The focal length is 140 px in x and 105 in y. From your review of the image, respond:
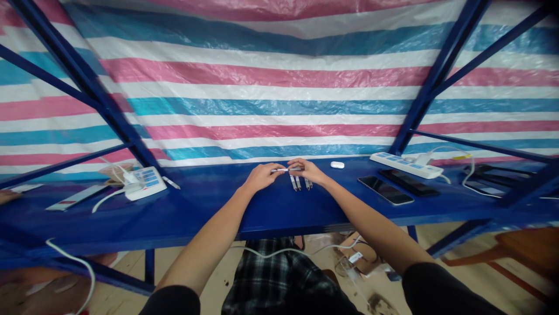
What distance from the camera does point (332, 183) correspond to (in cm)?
37.8

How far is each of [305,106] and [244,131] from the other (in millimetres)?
292

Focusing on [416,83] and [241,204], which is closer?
[241,204]

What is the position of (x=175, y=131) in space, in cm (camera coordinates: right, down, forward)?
(-43.6, -14.5, 57.6)

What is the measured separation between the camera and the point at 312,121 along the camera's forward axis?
613mm

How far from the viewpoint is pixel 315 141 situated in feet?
2.21

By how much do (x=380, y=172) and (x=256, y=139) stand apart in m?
0.55

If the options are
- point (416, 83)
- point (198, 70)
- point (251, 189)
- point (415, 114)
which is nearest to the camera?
point (251, 189)

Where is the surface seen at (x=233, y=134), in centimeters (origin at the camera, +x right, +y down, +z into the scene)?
(-19.7, -13.5, 59.0)

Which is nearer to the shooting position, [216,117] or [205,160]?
[216,117]

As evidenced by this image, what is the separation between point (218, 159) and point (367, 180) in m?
0.86

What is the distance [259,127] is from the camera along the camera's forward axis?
598mm

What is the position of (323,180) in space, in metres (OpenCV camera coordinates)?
(0.125, 0.082, 0.388)

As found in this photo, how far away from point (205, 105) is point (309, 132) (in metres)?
0.45

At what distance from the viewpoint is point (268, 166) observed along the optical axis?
42.1 centimetres

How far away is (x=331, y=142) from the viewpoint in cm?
69.0

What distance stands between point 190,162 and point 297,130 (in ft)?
1.80

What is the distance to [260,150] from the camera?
2.116 ft

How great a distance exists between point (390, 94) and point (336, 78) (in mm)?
230

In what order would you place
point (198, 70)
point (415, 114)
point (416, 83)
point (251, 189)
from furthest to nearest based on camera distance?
1. point (415, 114)
2. point (416, 83)
3. point (198, 70)
4. point (251, 189)

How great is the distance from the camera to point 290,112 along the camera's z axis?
22.48 inches

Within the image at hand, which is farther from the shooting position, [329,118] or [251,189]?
[329,118]

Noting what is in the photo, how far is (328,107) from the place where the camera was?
586 millimetres
